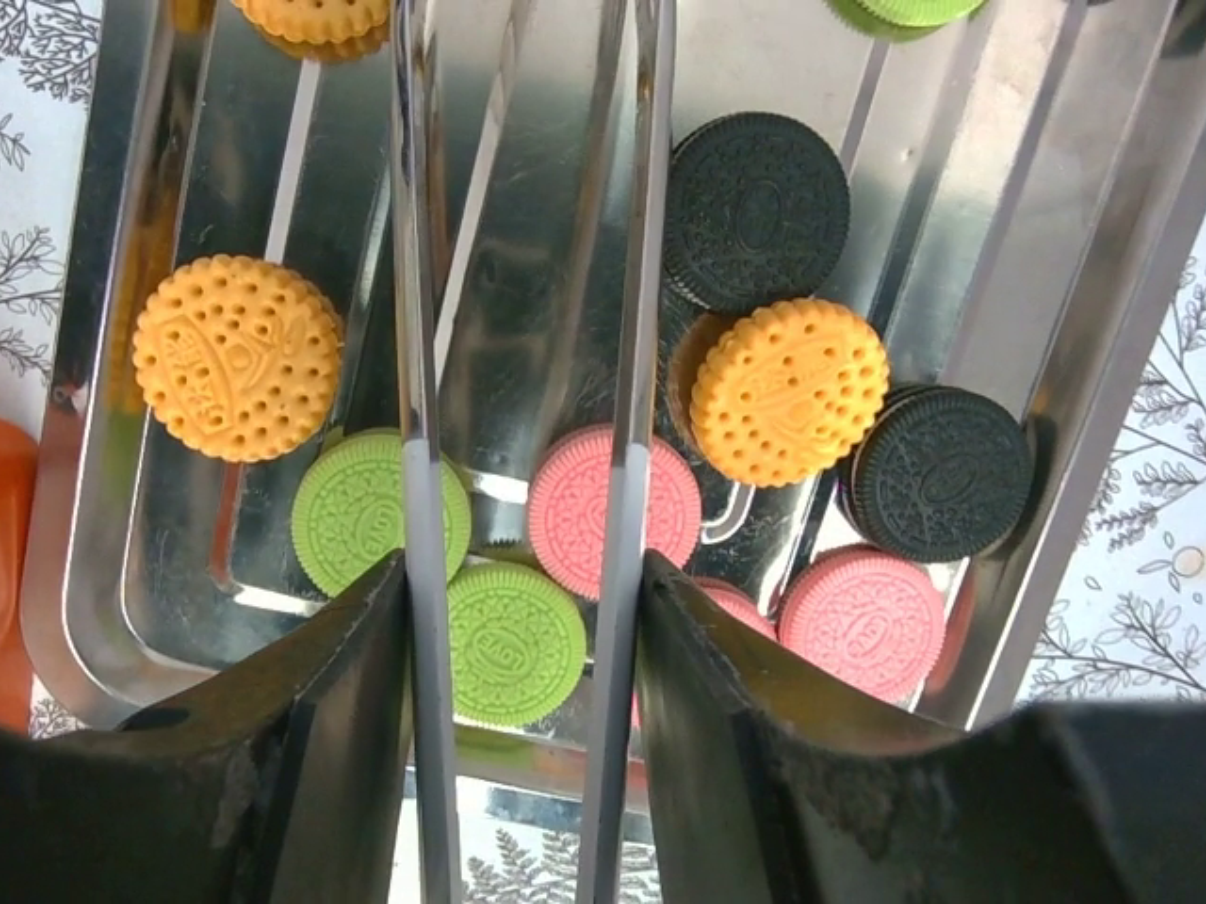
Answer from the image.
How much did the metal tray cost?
The photo can't show what the tray cost, so I can't tell.
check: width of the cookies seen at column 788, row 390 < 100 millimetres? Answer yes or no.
yes
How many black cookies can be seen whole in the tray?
Two black cookies.
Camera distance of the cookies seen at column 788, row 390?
Estimated at 191 millimetres.
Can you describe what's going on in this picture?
A gripper with two long metal prongs reaches over a shiny metal tray holding round items that look like sandwich cookies, in black, pink, green and golden yellow. The tray rests on a white surface printed with dark plant drawings. Part of something orange shows at the left edge.
